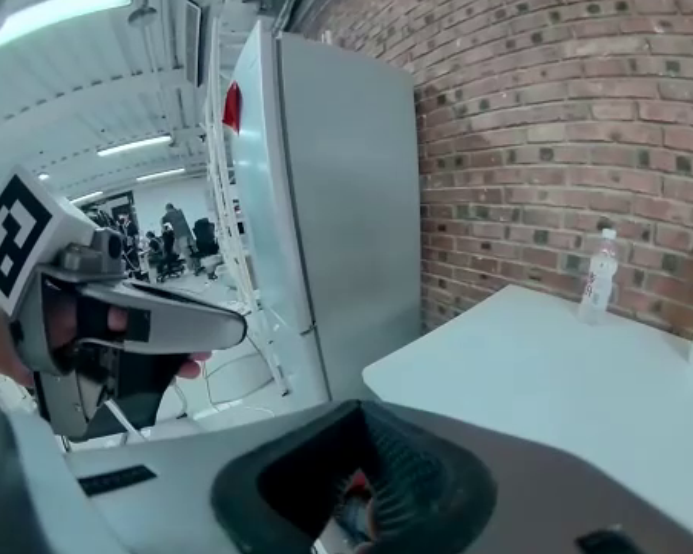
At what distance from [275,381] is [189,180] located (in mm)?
5270

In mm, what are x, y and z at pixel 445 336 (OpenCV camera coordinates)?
(206, 126, 447)

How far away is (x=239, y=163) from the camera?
2.343 feet

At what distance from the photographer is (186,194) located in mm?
4561

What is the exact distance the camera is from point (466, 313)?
0.516 meters

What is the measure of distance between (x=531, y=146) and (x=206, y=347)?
0.794 meters

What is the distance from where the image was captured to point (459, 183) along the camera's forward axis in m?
0.707

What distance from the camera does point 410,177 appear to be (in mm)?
751

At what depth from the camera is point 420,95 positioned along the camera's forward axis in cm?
71.5

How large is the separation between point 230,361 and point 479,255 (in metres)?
1.717

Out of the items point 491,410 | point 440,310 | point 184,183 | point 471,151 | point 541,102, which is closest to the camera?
point 491,410

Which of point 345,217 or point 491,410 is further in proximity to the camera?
point 345,217

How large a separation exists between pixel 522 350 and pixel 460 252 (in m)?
0.481

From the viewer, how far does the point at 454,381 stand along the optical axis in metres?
0.333

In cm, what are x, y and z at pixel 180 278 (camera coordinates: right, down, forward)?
(-328.1, 1.7, 406.8)

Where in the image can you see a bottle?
(594, 275)

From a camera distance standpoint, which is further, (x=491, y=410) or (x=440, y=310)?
(x=440, y=310)

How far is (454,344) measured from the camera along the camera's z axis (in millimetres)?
420
